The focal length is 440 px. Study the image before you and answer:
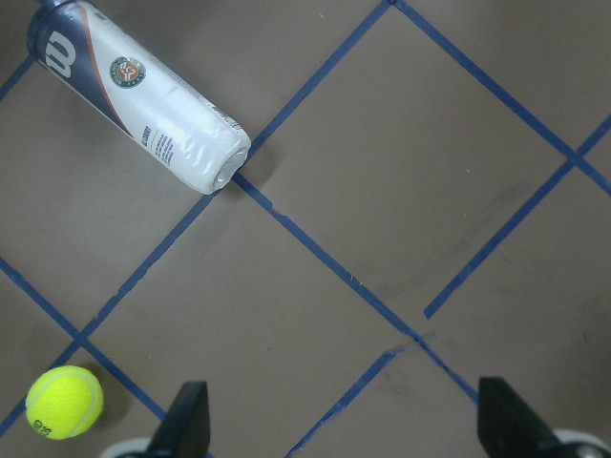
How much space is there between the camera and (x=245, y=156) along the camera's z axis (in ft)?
1.418

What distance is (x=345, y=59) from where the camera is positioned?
44.6 cm

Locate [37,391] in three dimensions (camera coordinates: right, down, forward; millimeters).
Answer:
(-254, 152, 417)

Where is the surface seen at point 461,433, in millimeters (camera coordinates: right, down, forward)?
(156, 204, 444)

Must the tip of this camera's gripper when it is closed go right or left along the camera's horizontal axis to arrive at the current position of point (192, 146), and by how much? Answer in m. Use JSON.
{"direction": "left", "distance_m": 0.110}

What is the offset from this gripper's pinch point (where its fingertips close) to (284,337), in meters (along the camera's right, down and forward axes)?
(-0.035, 0.051, 0.292)

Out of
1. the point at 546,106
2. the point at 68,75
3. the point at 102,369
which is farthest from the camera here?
the point at 102,369

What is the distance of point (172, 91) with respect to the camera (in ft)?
1.273

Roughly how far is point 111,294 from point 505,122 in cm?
43.7

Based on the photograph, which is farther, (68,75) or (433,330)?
(433,330)

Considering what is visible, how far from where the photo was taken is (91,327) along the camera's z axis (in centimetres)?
46.4

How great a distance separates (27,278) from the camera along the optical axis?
468 mm

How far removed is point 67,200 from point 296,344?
28.3 centimetres

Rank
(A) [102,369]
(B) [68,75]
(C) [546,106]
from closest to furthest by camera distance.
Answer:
1. (B) [68,75]
2. (C) [546,106]
3. (A) [102,369]

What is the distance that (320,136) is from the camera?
0.448 metres

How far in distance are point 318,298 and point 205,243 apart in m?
0.128

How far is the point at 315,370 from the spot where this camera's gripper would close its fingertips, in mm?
303

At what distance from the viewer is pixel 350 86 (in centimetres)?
44.6

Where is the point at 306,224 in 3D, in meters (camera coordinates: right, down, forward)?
(0.000, -0.006, 0.450)

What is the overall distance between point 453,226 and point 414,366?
0.146 metres

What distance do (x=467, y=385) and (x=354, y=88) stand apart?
31.8 centimetres

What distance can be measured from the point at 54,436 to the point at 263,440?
199 mm

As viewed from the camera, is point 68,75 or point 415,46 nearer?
point 68,75

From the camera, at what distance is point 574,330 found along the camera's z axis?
43.6cm

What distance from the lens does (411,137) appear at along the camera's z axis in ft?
1.453

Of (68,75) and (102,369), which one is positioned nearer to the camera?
(68,75)

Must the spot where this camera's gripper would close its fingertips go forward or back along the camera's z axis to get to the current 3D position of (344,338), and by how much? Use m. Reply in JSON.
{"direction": "forward", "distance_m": 0.289}
